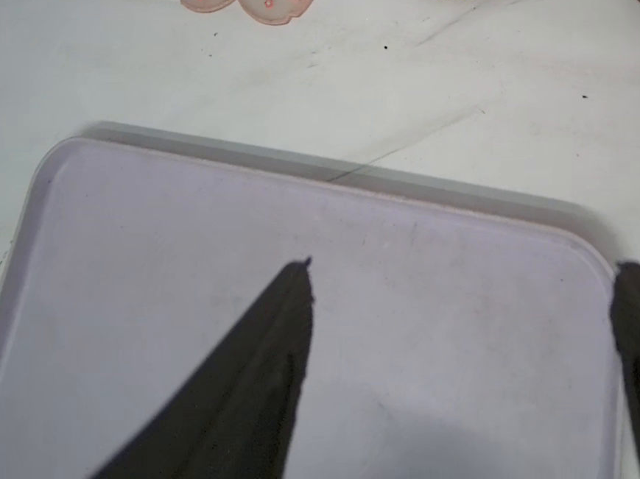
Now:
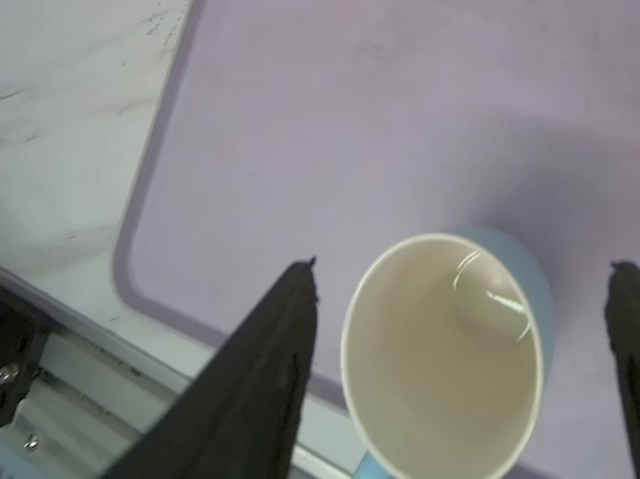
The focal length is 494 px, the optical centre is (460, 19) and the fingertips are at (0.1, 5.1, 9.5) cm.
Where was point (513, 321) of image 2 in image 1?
out of view
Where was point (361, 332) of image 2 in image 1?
out of view
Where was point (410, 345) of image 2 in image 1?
out of view
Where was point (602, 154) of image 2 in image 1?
[498, 467]
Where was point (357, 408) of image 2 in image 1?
out of view
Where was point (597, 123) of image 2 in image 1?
[491, 424]
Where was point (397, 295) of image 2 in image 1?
out of view
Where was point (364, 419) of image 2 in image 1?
out of view
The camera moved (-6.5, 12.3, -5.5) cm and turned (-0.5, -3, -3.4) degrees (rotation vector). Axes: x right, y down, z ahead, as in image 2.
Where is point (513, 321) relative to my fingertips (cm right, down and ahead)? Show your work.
Match in image 1: out of view, so can't triangulate
Depth by eye: about 27.6 cm
Right of the camera: about 3.0 cm
Down from the camera: about 15.8 cm
Offset = (right, down, depth) - fingertips = (3.0, 15.8, 27.6) - (0.1, 5.1, 9.5) = (2.9, 10.7, 18.1) cm
Between the fingers? no
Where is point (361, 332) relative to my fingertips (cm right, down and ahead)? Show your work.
Match in image 1: out of view, so can't triangulate
Depth by eye: about 20.7 cm
Right of the camera: about -4.2 cm
Down from the camera: about 12.2 cm
Offset = (right, down, depth) - fingertips = (-4.2, 12.2, 20.7) - (0.1, 5.1, 9.5) = (-4.3, 7.1, 11.2) cm
Between the fingers? no
